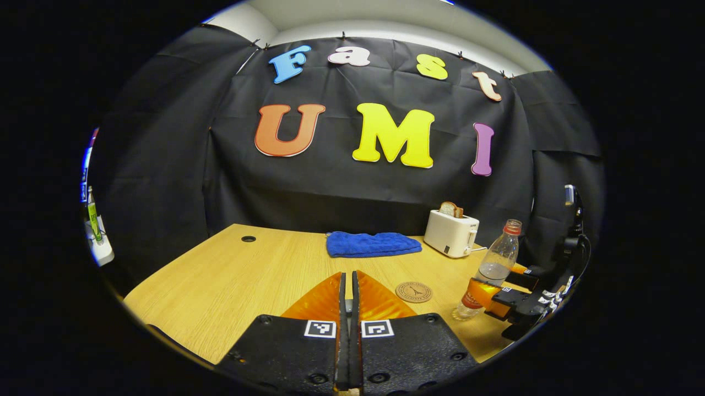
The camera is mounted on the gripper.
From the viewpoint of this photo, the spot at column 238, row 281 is 293 millimetres away.
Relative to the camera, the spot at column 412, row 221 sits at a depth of 710 millimetres.
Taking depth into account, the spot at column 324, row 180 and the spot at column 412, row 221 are 414 millimetres apart.
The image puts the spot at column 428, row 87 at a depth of 648 millimetres.
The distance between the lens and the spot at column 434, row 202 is 688 millimetres.
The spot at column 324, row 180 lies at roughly 678 millimetres from the camera.
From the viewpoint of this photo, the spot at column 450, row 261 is 476 millimetres away.
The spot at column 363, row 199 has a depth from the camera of 681 millimetres.
